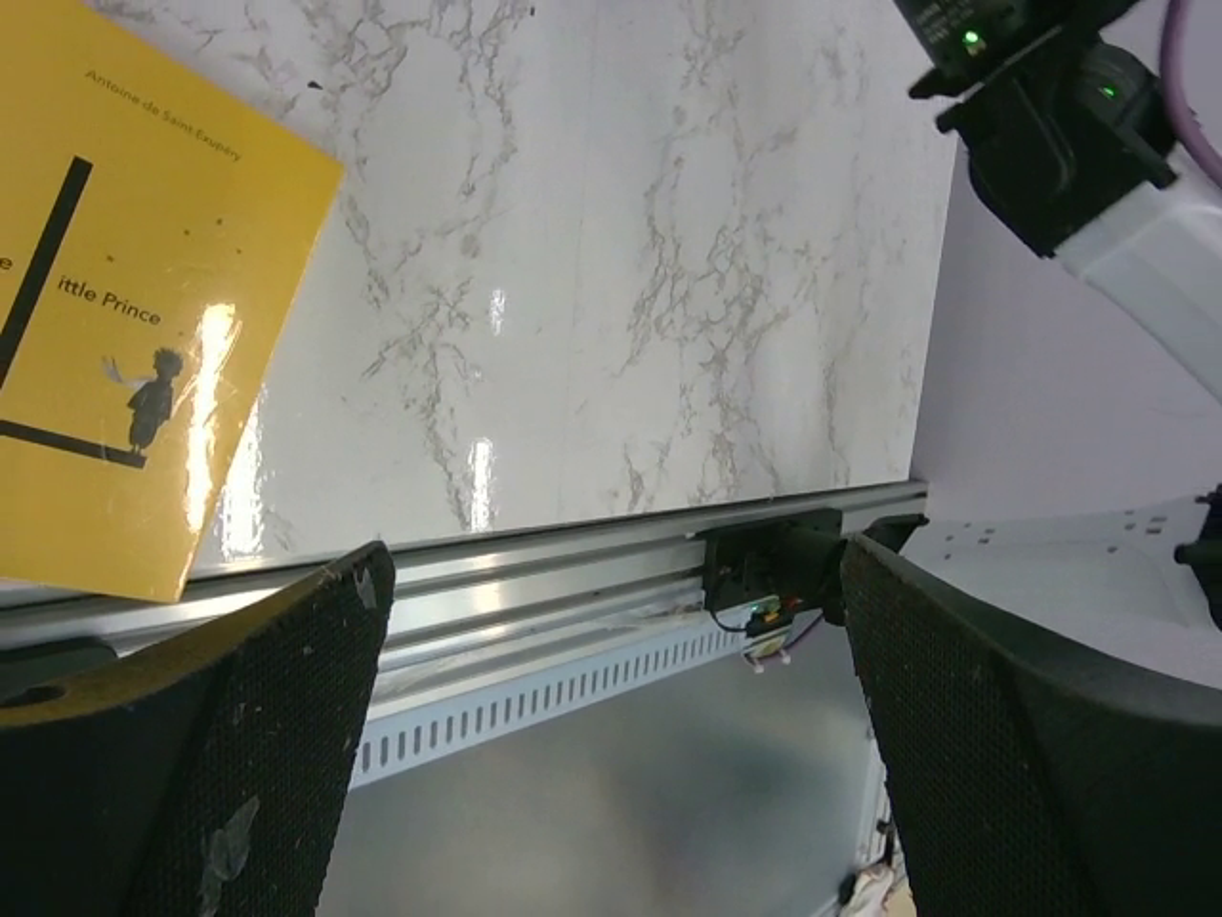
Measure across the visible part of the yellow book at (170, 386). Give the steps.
Actual size ≈ 22.6 cm
Edge pixels: (170, 60), (170, 598)
Size in the image = 598 − 60 = 538 px
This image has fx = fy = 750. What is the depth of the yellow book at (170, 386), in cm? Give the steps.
Distance = focal length × actual size ÷ size in the image = 750 × 22.6 ÷ 538 = 31.5 cm
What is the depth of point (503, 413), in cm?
45.4
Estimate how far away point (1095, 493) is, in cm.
76.1
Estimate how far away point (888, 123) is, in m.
0.696
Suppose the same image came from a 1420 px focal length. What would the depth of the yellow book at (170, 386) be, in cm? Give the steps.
Distance = focal length × actual size ÷ size in the image = 1420 × 22.6 ÷ 538 = 59.7 cm
